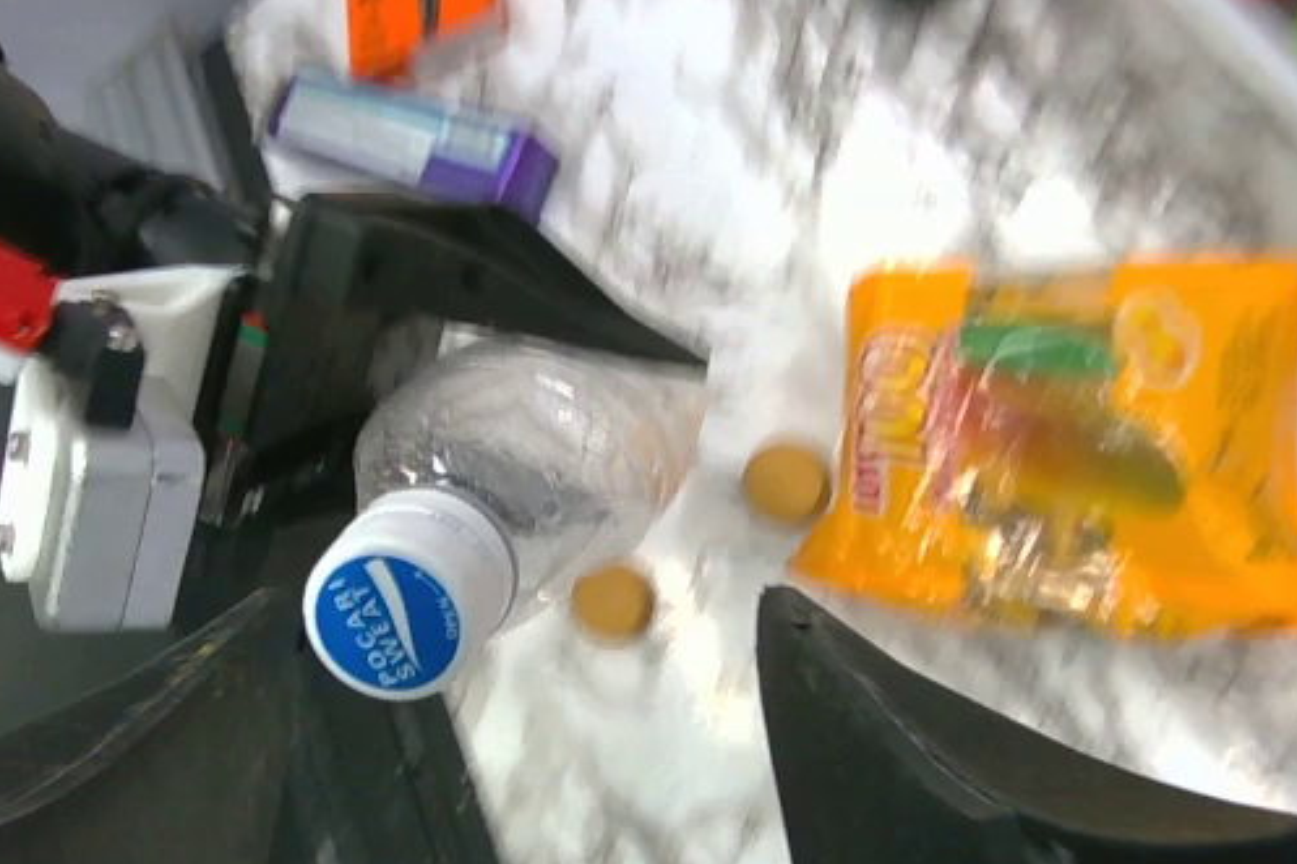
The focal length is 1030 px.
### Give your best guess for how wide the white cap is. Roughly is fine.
4 cm.

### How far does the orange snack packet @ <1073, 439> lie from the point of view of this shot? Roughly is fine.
36 cm.

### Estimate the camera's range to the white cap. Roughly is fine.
16 cm.

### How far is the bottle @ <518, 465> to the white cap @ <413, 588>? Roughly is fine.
4 cm.

